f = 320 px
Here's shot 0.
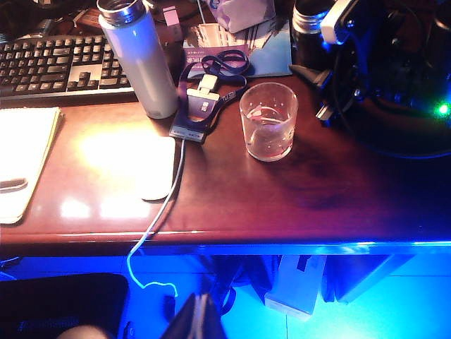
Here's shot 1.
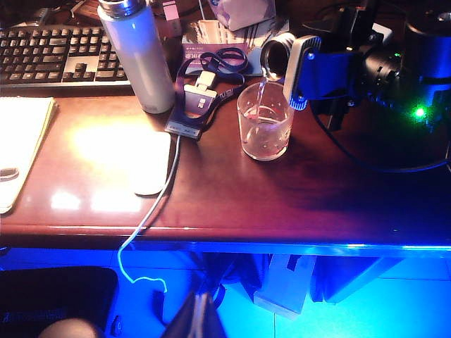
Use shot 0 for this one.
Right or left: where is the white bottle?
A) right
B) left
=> B
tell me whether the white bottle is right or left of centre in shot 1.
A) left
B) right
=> A
